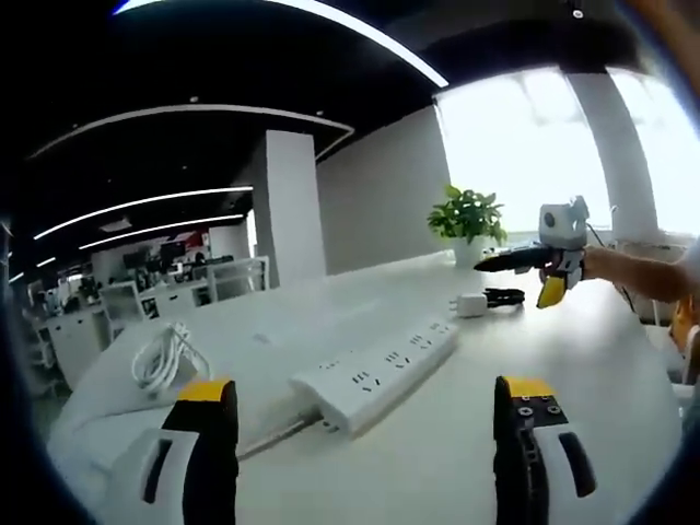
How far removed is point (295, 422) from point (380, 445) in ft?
0.262

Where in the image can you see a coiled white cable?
(164, 356)

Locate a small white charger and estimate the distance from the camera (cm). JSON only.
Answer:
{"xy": [470, 304], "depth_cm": 36.2}

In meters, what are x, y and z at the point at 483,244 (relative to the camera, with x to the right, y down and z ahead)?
(0.529, -0.130, 0.884)

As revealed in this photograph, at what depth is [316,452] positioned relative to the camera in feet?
0.442

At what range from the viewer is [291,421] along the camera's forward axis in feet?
0.567

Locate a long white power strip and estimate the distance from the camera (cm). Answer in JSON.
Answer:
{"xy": [378, 372], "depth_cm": 19.9}

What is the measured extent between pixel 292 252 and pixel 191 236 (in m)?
3.219

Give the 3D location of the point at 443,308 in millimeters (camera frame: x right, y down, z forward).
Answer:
(164, 67, 432)

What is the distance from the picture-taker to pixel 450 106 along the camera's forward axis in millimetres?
1938

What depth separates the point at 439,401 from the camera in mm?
177

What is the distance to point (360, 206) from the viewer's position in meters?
3.127

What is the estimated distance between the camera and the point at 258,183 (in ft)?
8.903

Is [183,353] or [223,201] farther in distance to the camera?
[223,201]

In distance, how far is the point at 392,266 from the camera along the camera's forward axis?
1.189m

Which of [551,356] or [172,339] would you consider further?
[172,339]

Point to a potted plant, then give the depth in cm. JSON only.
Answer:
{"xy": [468, 216], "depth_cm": 86.7}

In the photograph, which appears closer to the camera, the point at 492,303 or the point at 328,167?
the point at 492,303

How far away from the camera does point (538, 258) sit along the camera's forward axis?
269 mm

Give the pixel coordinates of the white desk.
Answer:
(613, 372)

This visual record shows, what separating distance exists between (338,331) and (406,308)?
15.6 cm

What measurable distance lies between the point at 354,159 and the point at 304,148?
0.742 meters
